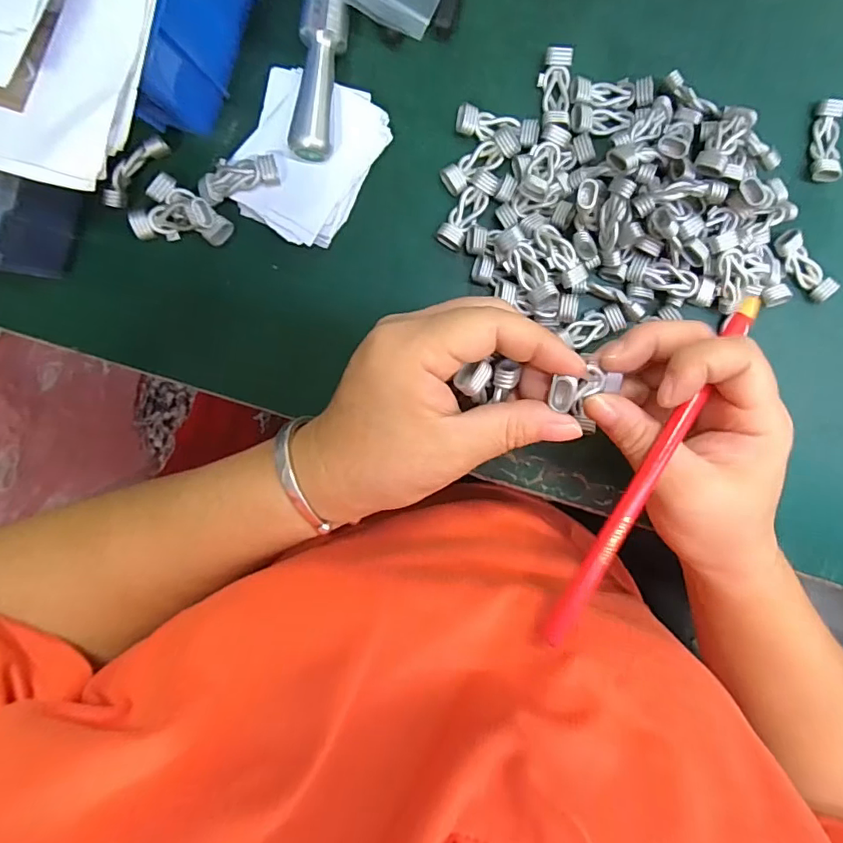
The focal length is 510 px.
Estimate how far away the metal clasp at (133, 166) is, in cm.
26.9
